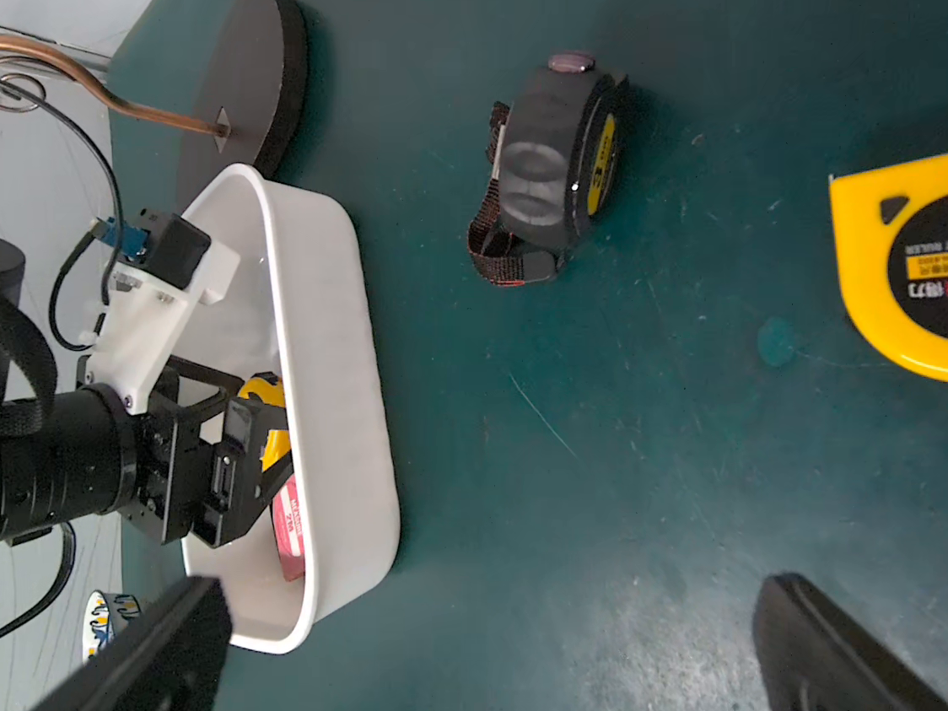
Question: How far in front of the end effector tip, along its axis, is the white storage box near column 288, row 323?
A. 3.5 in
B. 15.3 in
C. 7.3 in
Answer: C

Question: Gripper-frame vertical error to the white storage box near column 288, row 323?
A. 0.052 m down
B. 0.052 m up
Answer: A

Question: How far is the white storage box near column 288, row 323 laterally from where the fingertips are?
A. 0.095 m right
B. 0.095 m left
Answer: B

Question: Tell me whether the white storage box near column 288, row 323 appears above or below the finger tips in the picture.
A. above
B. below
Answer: A

